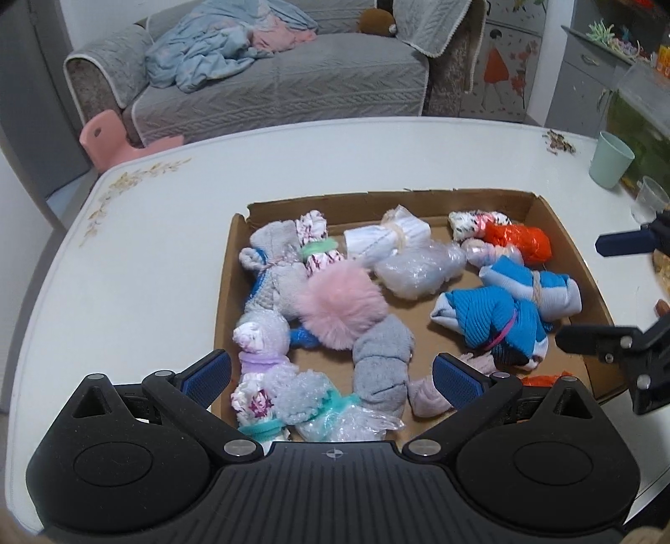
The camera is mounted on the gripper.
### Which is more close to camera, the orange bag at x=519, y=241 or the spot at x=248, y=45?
The orange bag at x=519, y=241

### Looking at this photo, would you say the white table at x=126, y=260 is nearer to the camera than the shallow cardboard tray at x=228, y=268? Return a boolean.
False

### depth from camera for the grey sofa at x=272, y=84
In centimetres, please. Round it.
~84 cm

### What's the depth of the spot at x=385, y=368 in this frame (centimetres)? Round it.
~21 cm

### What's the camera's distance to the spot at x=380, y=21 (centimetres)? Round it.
~94 cm

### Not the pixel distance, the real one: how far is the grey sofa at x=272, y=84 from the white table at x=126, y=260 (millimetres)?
~807 mm

